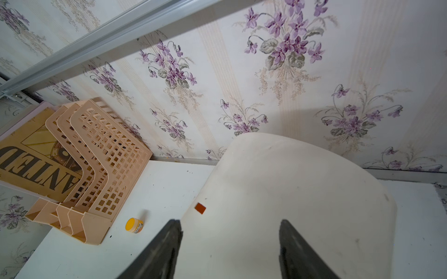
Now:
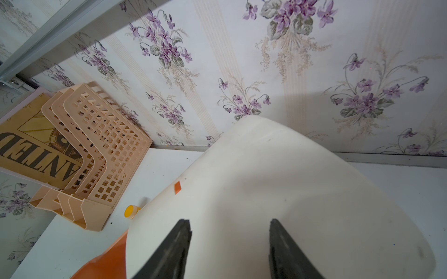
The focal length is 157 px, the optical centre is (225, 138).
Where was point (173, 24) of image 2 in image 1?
[181, 53]
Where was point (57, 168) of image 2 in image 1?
[57, 180]
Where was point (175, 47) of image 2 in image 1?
[182, 72]
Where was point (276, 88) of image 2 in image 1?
[273, 110]
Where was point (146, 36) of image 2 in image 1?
[155, 61]
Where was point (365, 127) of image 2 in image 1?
[353, 145]
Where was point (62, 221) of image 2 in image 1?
[58, 235]
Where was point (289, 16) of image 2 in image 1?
[284, 53]
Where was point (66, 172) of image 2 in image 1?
[65, 184]
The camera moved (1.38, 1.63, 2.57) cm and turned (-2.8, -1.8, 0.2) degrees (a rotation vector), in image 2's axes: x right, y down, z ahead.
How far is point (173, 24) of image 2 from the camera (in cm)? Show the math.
Match in image 1: (181, 53)
Lens distortion: small, but non-square pixels can throw off triangulation
Depth by eye ≈ 26.6 cm
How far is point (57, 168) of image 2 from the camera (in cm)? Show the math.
Match in image 1: (57, 180)
Lens distortion: small
With the camera's turn undone = (57, 180) rotated by (2.8, 1.8, -0.2) degrees = (69, 171)
Parallax in x = 69 − 57 = 12 px
Pixels from centre = 69 − 225 = -156 px
Depth = (focal length × move right − pixels from centre × move ahead) / parallax = (157 × 1.38 − (-156) × 2.57) / 12 = (216.66 − (-400.92)) / 12 = 617.58 / 12 = 51.5 cm
